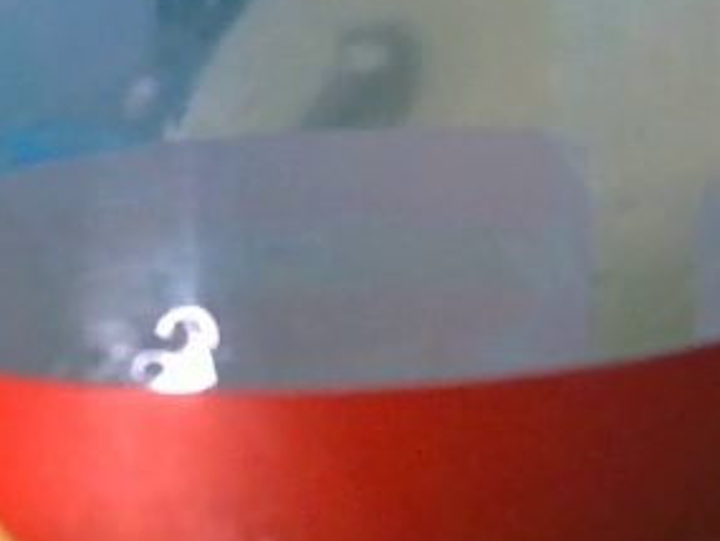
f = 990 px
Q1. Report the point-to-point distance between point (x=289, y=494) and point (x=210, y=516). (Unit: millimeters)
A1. As the crow flies, point (x=289, y=494) to point (x=210, y=516) is 3 mm.

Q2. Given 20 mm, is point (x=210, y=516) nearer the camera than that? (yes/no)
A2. No.

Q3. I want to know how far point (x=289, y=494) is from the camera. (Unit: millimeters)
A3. Point (x=289, y=494) appears at a camera distance of 32 mm.

